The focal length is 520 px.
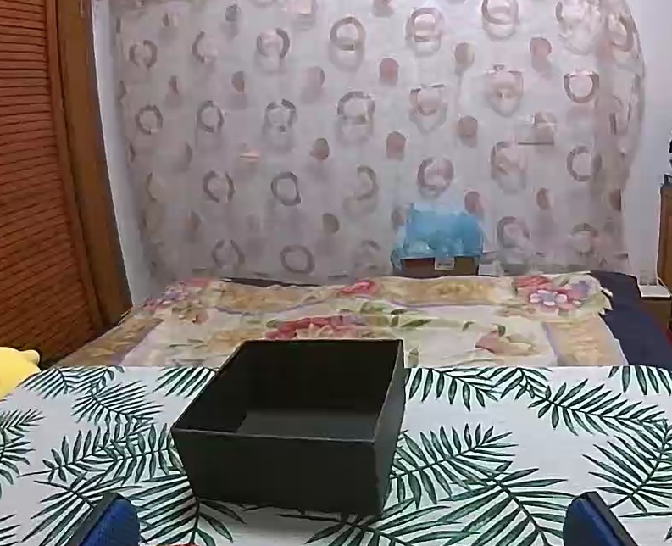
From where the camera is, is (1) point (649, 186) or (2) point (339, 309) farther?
(1) point (649, 186)

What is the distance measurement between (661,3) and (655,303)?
131.3cm

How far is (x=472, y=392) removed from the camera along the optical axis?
15.97 inches

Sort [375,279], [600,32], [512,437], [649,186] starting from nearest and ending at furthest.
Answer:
[512,437]
[375,279]
[600,32]
[649,186]

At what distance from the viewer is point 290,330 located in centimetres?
135.5

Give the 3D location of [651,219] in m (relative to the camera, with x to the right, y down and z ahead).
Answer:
(1.358, -0.282, 1.979)

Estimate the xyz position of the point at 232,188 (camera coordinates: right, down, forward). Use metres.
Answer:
(-0.458, -0.383, 2.293)

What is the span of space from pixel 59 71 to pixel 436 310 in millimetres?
1278

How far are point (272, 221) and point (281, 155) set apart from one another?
0.296 meters

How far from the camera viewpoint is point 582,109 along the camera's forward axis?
190.4cm

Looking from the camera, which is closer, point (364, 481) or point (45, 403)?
point (364, 481)

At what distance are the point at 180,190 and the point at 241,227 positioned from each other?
0.350 metres

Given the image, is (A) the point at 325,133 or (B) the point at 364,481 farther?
(A) the point at 325,133

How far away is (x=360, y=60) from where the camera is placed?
2.062 m

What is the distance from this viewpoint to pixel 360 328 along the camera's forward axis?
1303 mm

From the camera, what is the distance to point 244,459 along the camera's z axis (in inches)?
11.47

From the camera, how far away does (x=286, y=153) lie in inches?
87.07

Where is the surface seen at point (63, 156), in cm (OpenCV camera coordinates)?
(-77.7, -35.9, 133.6)

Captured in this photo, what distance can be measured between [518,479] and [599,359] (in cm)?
84.3

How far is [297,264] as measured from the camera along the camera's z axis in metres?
2.338

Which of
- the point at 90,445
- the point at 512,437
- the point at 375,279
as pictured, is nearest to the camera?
the point at 512,437

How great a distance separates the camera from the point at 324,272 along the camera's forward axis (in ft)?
7.617

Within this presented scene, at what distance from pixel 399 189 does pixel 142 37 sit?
140.0cm
